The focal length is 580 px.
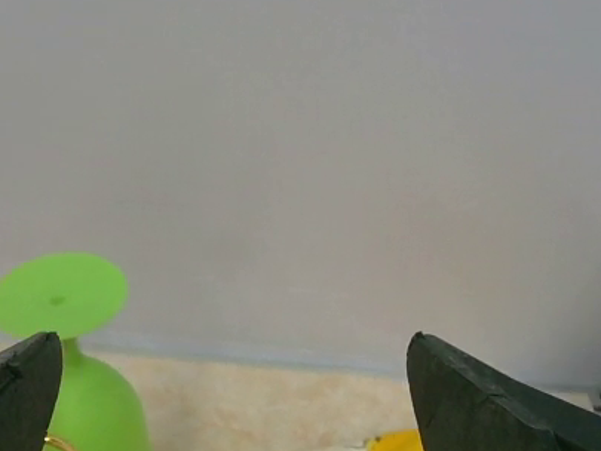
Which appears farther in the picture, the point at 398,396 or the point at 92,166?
the point at 398,396

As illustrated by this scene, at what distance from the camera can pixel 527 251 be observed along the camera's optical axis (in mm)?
545

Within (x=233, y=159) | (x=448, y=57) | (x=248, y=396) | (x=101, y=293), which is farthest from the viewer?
(x=248, y=396)

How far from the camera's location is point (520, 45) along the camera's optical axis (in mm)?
430

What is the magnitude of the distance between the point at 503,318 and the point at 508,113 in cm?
22.7

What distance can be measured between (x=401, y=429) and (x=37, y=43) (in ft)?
1.534

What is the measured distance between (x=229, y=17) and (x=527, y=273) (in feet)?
1.166

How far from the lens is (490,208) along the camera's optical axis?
1.695ft

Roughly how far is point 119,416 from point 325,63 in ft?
0.938

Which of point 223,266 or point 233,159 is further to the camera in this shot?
point 223,266

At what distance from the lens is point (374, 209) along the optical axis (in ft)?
1.703

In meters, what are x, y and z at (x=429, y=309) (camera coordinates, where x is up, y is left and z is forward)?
(-0.085, -0.128, 0.590)

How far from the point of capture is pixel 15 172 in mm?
500

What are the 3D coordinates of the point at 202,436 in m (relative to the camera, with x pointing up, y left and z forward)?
(-0.200, 0.093, 0.531)

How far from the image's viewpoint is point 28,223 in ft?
1.755

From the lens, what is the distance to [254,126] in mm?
471

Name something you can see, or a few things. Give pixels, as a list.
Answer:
- green wine glass (94, 426)

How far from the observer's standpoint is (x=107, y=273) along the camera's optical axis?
1.090 feet
